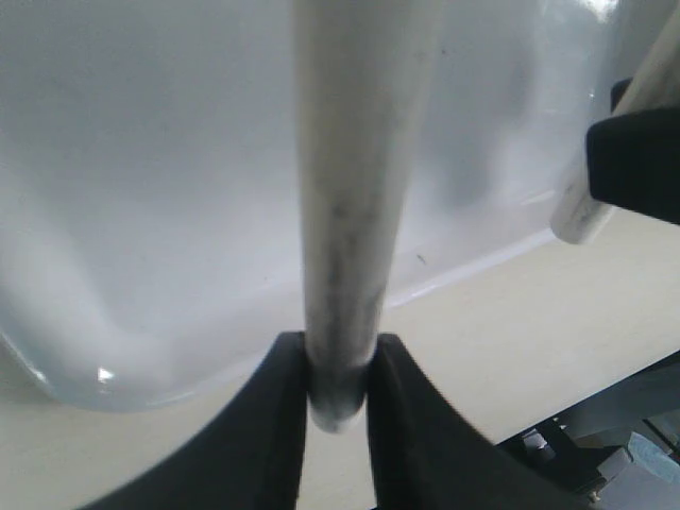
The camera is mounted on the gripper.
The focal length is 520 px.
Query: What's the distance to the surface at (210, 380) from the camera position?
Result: 0.17 meters
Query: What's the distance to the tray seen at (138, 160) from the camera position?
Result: 0.11 meters
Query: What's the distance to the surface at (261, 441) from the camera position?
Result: 0.07 meters
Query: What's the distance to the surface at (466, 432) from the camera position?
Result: 0.08 meters
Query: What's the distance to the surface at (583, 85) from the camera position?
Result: 0.16 meters
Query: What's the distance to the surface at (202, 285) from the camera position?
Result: 0.14 meters
